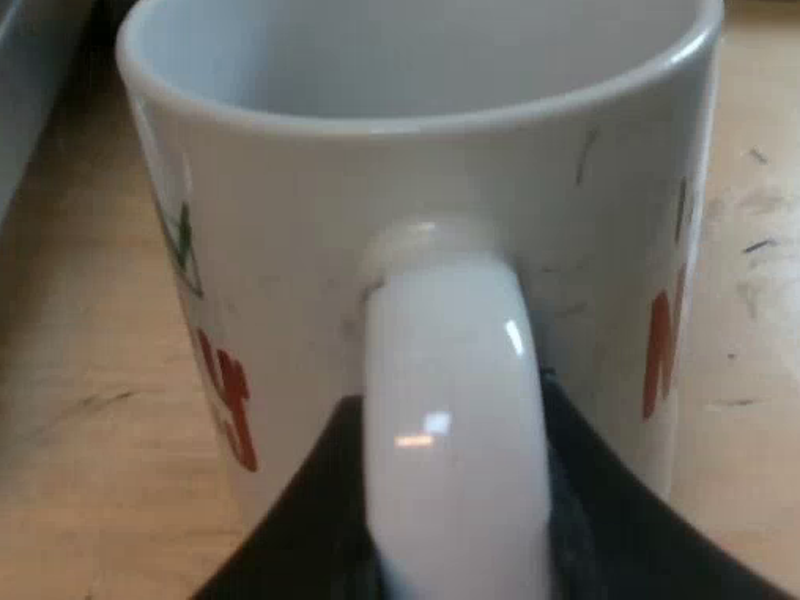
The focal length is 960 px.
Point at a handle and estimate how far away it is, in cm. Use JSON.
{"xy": [459, 504], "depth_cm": 8.0}
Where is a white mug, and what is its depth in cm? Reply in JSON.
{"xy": [424, 131], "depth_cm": 10.2}
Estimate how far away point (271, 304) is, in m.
0.12
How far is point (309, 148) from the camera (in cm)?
10.4
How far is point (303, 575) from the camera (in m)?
0.07
